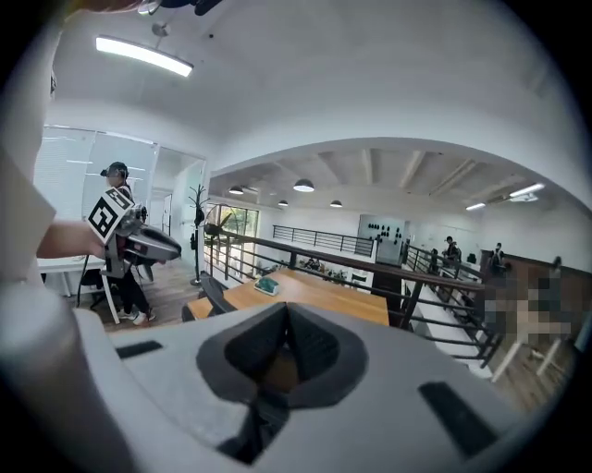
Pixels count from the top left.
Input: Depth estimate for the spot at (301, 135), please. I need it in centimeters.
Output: 142.8 cm
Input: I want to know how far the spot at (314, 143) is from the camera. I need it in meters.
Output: 1.342 m
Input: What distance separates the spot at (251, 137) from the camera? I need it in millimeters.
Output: 1882 mm
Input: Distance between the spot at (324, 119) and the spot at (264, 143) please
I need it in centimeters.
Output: 87.5 cm
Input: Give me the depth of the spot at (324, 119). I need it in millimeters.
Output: 1270 mm
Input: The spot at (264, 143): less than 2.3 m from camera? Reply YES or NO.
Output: YES
